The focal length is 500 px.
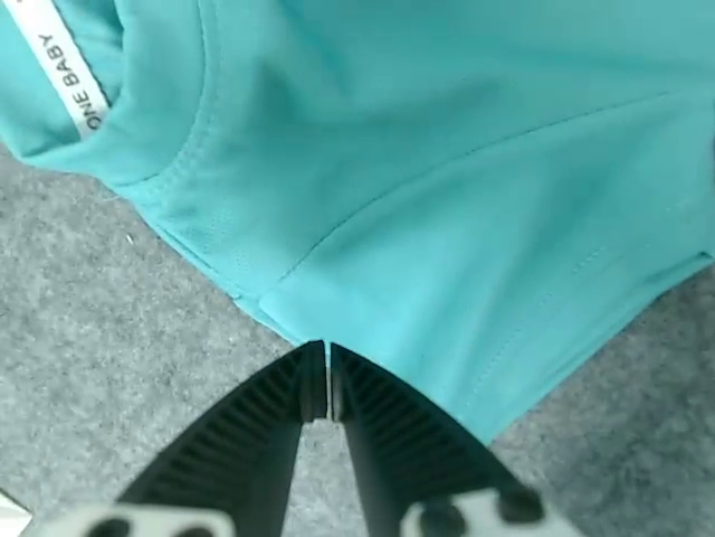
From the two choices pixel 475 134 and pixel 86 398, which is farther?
pixel 86 398

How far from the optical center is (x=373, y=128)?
0.145 m

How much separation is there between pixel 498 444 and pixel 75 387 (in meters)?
0.145

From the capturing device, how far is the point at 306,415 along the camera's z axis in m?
0.118

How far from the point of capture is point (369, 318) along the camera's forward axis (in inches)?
6.09

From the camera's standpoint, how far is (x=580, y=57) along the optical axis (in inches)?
5.46

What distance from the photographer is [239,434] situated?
0.316ft

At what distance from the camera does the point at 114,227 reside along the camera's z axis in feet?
0.504

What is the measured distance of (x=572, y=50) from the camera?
138 millimetres

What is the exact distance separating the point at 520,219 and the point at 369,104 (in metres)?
0.055

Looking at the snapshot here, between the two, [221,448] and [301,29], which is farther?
[301,29]

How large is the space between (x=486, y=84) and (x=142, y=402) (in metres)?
0.149

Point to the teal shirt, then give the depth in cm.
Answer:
[446, 168], 14.7 cm

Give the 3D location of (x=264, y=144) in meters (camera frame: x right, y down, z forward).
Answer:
(-0.026, -0.035, 0.141)

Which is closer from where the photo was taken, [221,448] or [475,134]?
[221,448]

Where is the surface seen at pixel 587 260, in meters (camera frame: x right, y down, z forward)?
(0.067, -0.003, 0.147)

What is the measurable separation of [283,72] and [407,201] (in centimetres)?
5.0

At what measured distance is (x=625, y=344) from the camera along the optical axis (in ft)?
0.512
